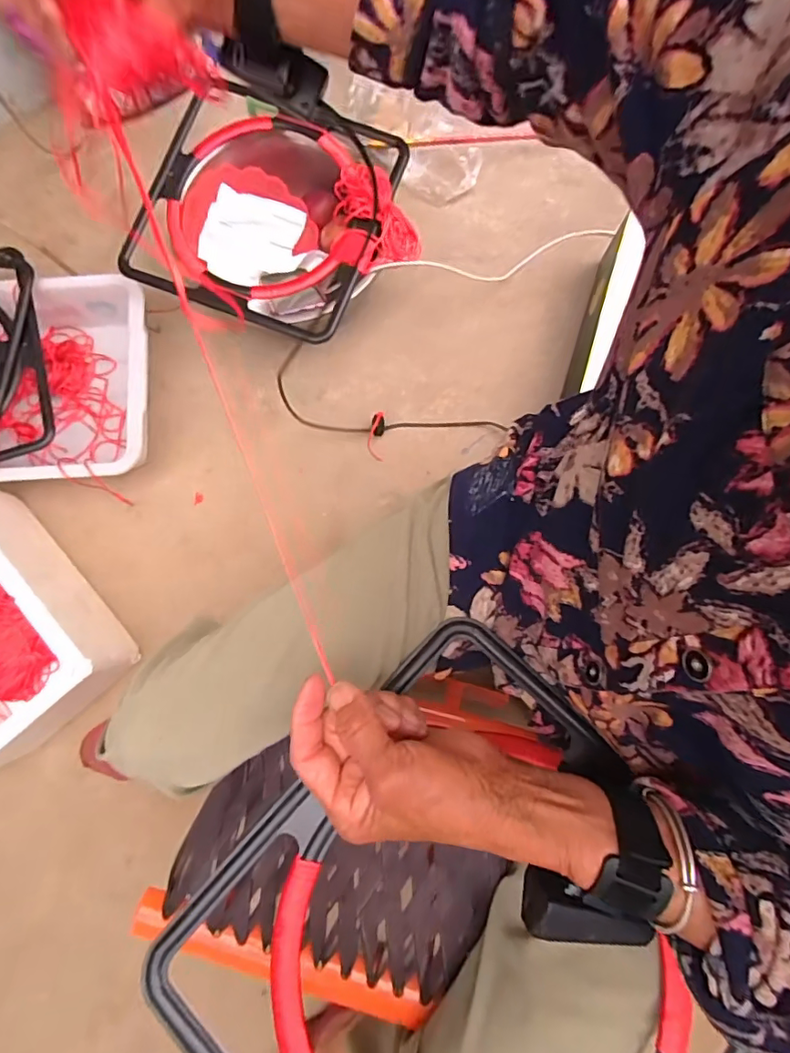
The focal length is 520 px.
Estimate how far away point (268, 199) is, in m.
0.695
